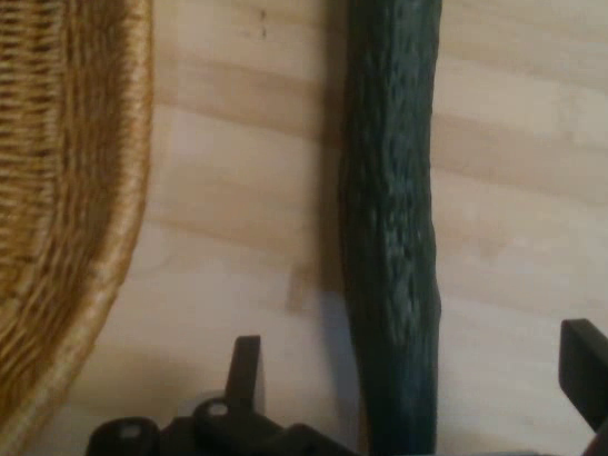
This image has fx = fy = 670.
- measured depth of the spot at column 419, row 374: 227 mm.
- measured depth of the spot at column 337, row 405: 263 mm.
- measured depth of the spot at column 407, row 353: 227 mm.
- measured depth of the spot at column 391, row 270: 228 mm.
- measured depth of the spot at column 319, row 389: 263 mm.
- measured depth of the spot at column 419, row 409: 227 mm.
